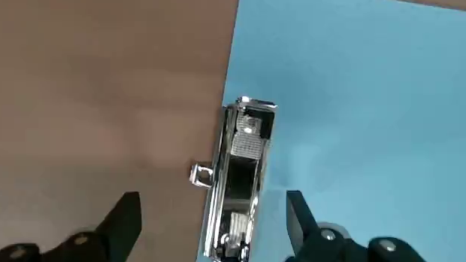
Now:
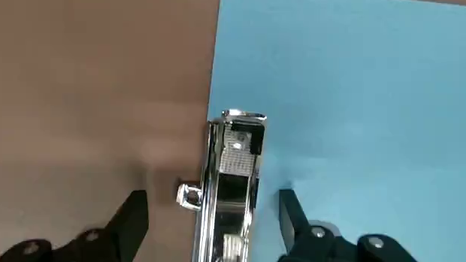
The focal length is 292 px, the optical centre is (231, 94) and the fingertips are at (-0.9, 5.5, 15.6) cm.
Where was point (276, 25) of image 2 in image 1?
[290, 21]
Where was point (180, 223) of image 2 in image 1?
[191, 199]
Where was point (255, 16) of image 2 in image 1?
[270, 12]
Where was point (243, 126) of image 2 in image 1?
[254, 112]
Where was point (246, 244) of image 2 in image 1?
[251, 222]
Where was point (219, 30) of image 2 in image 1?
[238, 23]
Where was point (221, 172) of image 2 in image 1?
[232, 154]
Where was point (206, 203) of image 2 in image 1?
[217, 182]
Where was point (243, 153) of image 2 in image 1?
[254, 137]
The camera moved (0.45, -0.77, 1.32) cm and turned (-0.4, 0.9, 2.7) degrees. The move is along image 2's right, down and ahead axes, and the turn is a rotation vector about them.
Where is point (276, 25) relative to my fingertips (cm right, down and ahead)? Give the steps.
Match in image 1: (290, 21)
Lens distortion: small
With the camera's turn undone = (290, 21) rotated by (0.4, -0.9, -2.7) degrees = (282, 16)
Shift in y = 16 − 25 = -9 px, too small to triangulate
Depth by eye ≈ 13.8 cm
Right of the camera = (x − centre x) × depth ÷ focal length = (276 − 231) × 13.8 ÷ 292 = 2.1 cm
Down from the camera = (y − centre y) × depth ÷ focal length = (25 − 94) × 13.8 ÷ 292 = -3.3 cm
Offset = (right, down, depth) − fingertips = (2.1, -3.3, 13.8) − (-0.9, 5.5, 15.6) = (3.0, -8.8, -1.8) cm
Between the fingers? no
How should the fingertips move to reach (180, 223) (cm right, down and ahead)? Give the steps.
Match in image 1: (191, 199)
Lens distortion: small
With the camera's turn undone = (191, 199) rotated by (0.4, -0.9, -2.7) degrees = (191, 199)
Shift in y = 199 − 223 = -24 px
Pixels from centre = 199 − 94 = 105 px
Depth = (focal length × move down − pixels from centre × move ahead) ÷ shift = (292 × (-0.77) − 105 × 1.32) ÷ (-24) = (-224.84 − 138.6) ÷ (-24) = -363.44 ÷ (-24) = 15.1 cm
Right of the camera = (x − centre x) × depth ÷ focal length = (180 − 231) × 15.1 ÷ 292 = -2.6 cm
Down from the camera = (y − centre y) × depth ÷ focal length = (223 − 94) × 15.1 ÷ 292 = 6.7 cm
Offset = (right, down, depth) − fingertips = (-2.6, 6.7, 15.1) − (-0.9, 5.5, 15.6) = (-1.7, 1.2, -0.5) cm
Between the fingers? maybe
